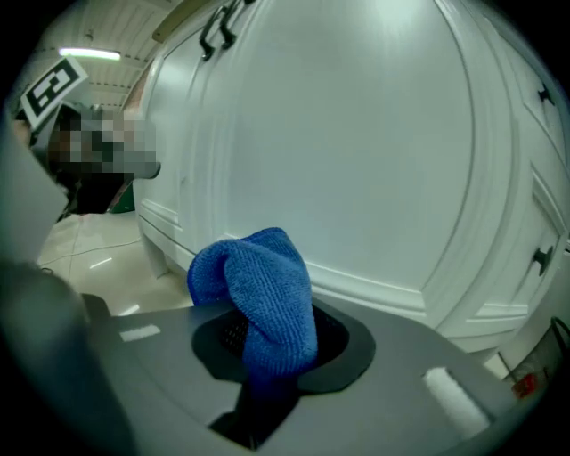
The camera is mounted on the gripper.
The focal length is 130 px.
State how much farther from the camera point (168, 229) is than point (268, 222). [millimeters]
67 mm

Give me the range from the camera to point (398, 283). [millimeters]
80 mm

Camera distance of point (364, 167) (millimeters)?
73 mm

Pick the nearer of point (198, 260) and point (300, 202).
Point (198, 260)

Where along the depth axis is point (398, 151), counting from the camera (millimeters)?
62 mm

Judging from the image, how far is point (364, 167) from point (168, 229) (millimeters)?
262 mm

